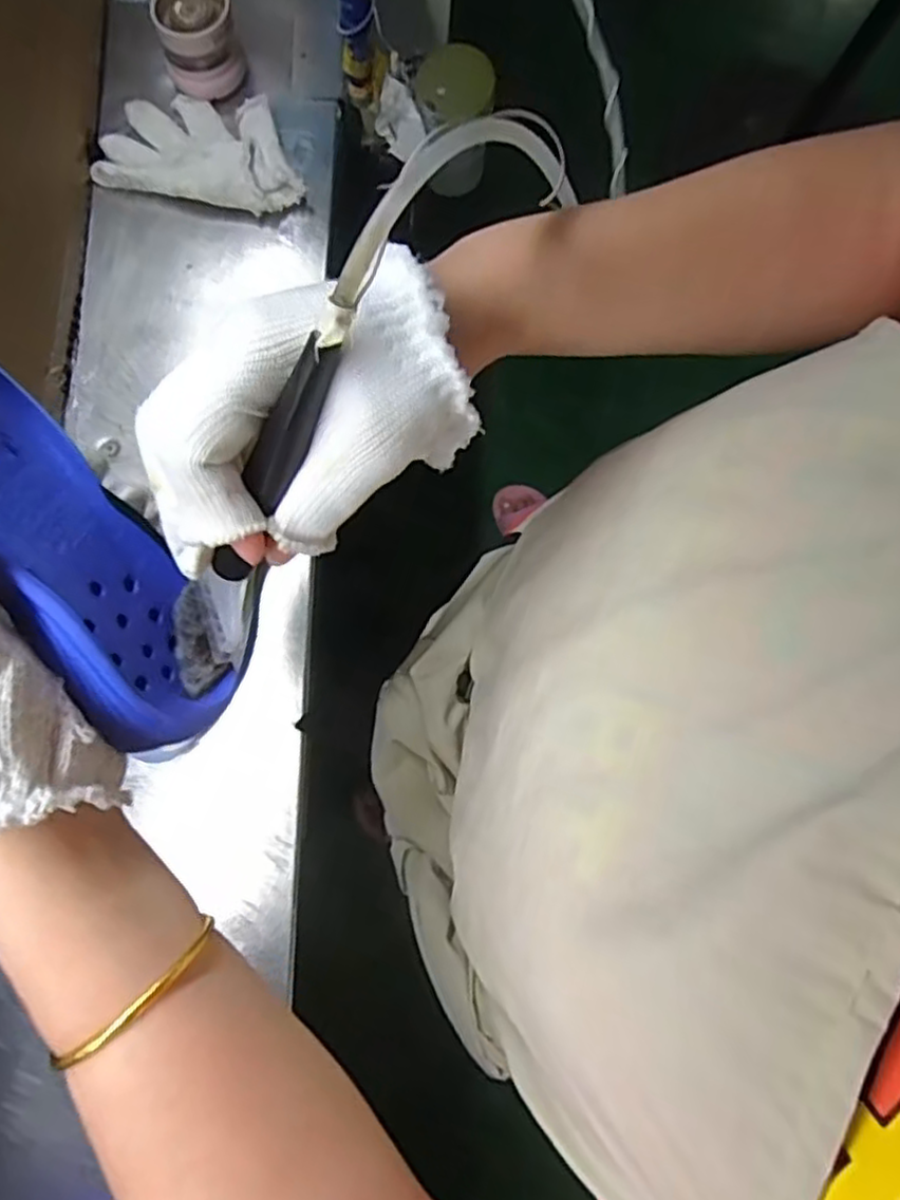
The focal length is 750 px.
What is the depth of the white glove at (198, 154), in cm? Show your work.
Opposite edges: (90, 177), (303, 181)
Real span ≈ 18.8 cm
Span in pixels = sqrt((303 - 90)^2 + (181 - 177)^2) = 213 px
Distance = focal length * real span / span in pixels = 750 * 18.8 / 213 = 66.2 cm
